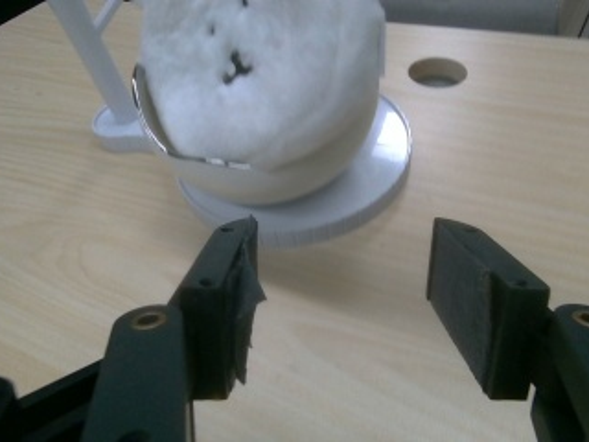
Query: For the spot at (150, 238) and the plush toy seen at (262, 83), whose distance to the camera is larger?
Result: The spot at (150, 238)
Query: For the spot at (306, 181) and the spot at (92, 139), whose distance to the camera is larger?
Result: The spot at (92, 139)
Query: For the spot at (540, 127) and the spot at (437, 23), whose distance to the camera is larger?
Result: The spot at (437, 23)
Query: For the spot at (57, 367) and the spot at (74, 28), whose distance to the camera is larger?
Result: The spot at (74, 28)
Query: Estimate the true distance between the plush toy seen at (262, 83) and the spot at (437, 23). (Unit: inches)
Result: 71.3 inches
